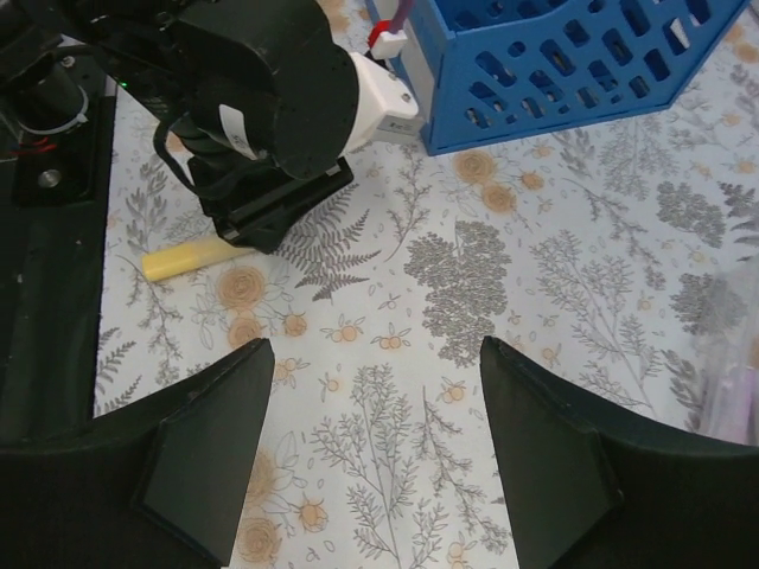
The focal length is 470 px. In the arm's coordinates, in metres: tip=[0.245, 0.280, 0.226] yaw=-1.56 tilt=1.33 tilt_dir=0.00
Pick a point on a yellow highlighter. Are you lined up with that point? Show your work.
Yellow highlighter: at (191, 255)
Spot straight below the gripper: (372, 442)
Offset right in the image ≈ -0.146 m
Offset up in the image ≈ 0.142 m
Image right, in the arm's axes = (cos(yaw), sin(yaw)) = (cos(-1.56), sin(-1.56)) = (0.011, -1.000)
Image up, in the arm's axes = (-sin(yaw), cos(yaw)) = (1.000, 0.011)
Move = offset right · image right + offset up · image up = -0.146 · (0.011, -1.000) + 0.142 · (1.000, 0.011) = (0.140, 0.148) m
New position = tip + move = (0.245, 0.280) + (0.140, 0.148) = (0.385, 0.428) m
Distance to move = √(0.140² + 0.148²) = 0.204 m
Lined up (within 0.02 m)? 0.204 ≥ 0.02, so no
